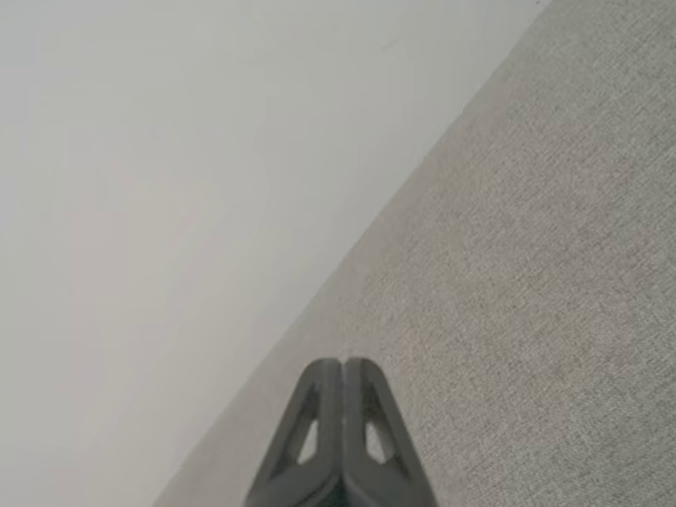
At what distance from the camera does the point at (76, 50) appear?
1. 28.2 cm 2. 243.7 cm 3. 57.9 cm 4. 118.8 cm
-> 3
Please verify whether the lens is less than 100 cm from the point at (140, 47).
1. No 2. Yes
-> 2
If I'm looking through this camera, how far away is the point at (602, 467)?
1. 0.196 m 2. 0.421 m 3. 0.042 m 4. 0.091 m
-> 1
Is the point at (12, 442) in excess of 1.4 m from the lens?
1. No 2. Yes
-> 1
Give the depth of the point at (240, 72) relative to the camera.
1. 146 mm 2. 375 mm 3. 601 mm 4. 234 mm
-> 3
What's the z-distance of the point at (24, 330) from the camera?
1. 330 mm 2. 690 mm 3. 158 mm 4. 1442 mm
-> 2
